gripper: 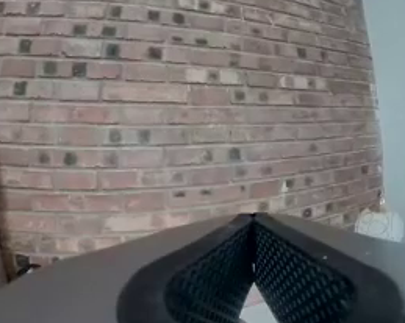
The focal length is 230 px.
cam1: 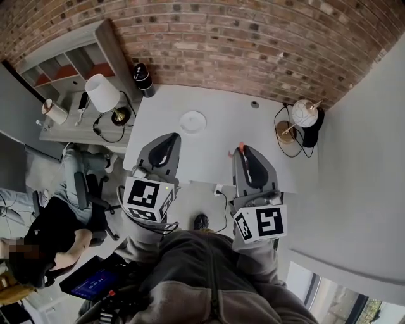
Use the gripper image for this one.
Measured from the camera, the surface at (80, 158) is 60.8 cm away.
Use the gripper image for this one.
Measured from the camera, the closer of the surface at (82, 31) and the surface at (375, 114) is the surface at (82, 31).
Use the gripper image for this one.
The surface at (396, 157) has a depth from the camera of 81.3 cm.
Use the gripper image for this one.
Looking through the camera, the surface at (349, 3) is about 77.2 cm away.
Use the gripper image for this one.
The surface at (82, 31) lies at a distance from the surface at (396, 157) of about 123.9 cm.
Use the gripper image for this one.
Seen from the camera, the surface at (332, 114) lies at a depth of 78.2 cm.
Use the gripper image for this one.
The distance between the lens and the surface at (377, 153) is 86.3 cm.
